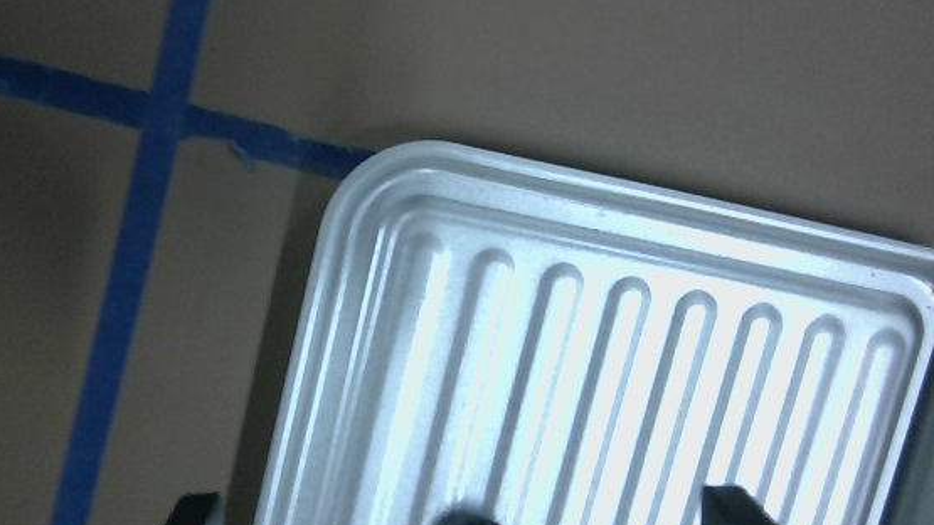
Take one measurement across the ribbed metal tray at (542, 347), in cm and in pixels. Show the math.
Physical span ≈ 18.7 cm
Edges: (288, 373), (885, 503)
Apparent span = sqrt((885 - 288)^2 + (503 - 373)^2) = 611 px
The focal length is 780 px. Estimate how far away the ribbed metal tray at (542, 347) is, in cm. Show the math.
Depth = focal length * physical span / apparent span = 780 * 18.7 / 611 = 23.9 cm
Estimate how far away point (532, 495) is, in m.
0.229
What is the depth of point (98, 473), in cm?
21.8
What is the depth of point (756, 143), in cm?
22.2
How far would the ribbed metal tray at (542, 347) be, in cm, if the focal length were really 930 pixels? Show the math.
Depth = focal length * physical span / apparent span = 930 * 18.7 / 611 = 28.5 cm
